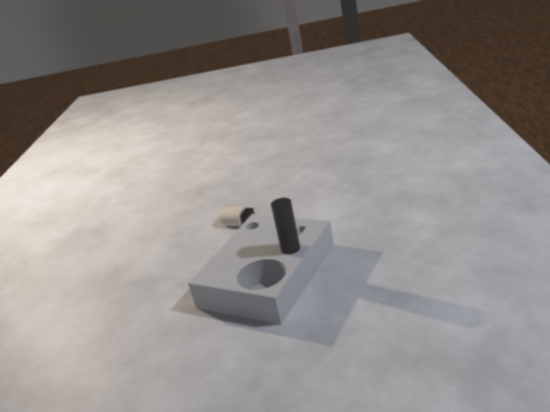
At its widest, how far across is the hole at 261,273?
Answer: 4 cm
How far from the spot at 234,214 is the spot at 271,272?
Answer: 13 cm
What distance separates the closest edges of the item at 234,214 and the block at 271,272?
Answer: 2 cm
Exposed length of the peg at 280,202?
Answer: 5 cm
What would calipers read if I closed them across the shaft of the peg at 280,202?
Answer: 2 cm
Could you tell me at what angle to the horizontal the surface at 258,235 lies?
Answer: 0 deg
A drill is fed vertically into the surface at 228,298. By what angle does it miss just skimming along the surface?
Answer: 0 deg
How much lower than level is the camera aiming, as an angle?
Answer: 28 deg
